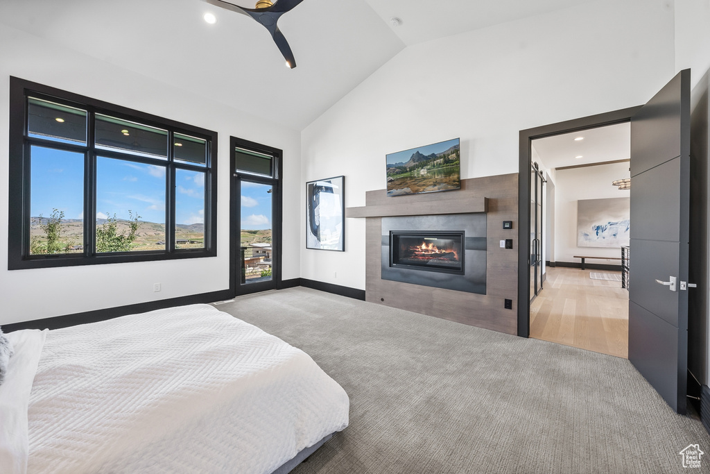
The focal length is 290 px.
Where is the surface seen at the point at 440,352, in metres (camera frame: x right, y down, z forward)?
(0.84, 1.13, 2.82)

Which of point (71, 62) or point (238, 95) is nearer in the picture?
point (71, 62)

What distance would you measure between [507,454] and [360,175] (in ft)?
13.4

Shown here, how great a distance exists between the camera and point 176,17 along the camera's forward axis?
320cm

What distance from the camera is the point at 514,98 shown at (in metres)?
3.33

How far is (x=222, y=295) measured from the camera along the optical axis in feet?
15.5

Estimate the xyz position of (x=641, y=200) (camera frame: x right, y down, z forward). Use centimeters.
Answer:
(235, -30, 235)

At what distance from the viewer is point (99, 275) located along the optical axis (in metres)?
3.58

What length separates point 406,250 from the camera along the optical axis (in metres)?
4.39

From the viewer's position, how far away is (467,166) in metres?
3.69

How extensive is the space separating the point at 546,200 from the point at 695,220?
647cm

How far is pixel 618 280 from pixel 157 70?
965 cm

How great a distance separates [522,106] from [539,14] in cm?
95

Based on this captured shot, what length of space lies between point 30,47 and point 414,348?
5193mm

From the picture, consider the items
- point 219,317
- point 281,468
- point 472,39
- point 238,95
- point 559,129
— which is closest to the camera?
point 281,468

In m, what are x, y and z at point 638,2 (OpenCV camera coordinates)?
(2.59, -2.13, 2.62)

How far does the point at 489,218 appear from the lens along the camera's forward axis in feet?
11.5

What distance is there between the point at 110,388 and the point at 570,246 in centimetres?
1064

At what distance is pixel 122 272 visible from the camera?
3.75m

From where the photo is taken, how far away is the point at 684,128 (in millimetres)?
1850

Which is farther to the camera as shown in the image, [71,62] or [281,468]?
[71,62]

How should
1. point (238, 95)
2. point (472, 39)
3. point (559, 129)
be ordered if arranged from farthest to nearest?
point (238, 95) → point (472, 39) → point (559, 129)

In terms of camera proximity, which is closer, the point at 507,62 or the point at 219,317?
the point at 219,317
